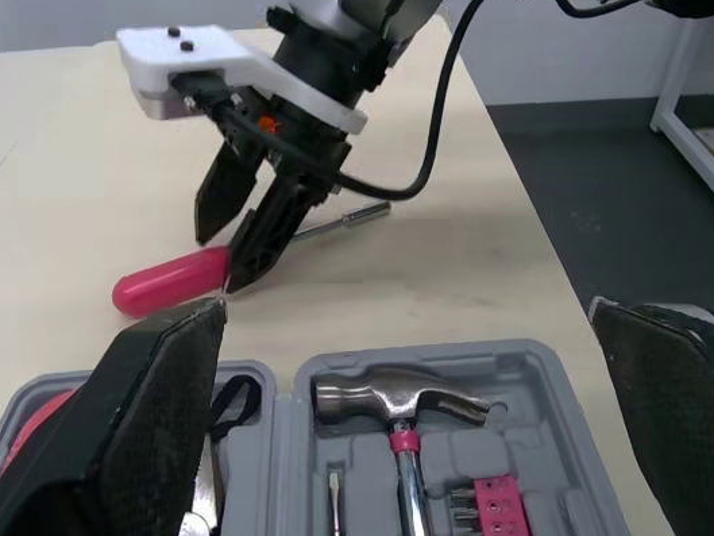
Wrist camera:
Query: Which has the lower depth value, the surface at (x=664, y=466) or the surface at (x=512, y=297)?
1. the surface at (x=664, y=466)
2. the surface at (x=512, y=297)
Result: 1
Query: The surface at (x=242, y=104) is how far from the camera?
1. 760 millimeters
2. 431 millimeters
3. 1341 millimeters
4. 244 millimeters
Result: 4
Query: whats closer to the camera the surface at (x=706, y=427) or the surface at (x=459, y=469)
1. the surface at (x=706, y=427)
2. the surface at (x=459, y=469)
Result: 1
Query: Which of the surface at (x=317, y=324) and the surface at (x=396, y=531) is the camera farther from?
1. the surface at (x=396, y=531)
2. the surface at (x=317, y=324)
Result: 2
